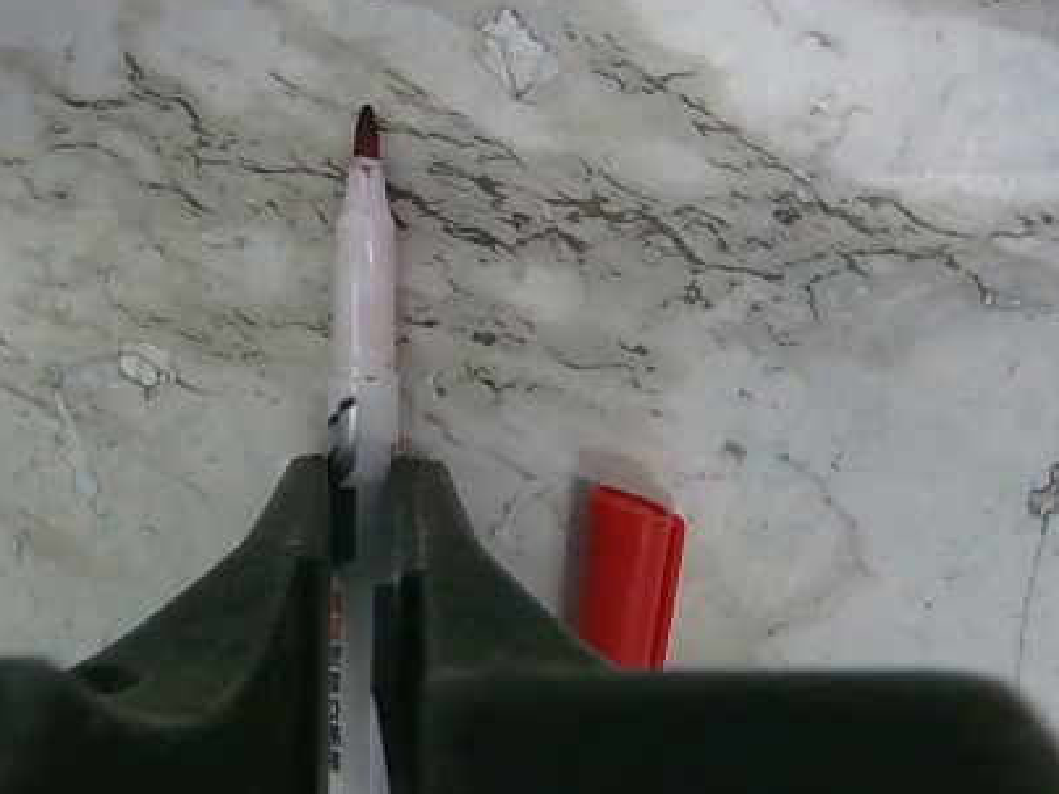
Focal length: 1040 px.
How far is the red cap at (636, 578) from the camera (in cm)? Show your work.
Real span ~ 1.3 cm
Opposite edges: (584, 572), (678, 584)
Span in pixels = sqrt((678 - 584)**2 + (584 - 572)**2) = 95 px
Depth = focal length * real span / span in pixels = 1040 * 1.3 / 95 = 14.2 cm
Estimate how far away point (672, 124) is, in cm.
13.9
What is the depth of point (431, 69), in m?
0.139
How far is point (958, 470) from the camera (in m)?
0.148
